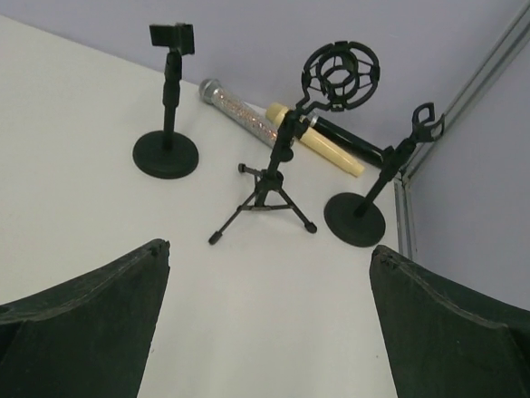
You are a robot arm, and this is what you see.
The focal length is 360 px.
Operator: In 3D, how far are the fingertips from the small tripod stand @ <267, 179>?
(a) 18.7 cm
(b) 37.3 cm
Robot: (b)
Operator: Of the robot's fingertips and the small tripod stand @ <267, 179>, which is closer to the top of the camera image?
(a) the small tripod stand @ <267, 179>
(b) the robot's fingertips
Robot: (a)
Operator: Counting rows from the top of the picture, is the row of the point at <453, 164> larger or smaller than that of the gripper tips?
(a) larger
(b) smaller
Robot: (b)
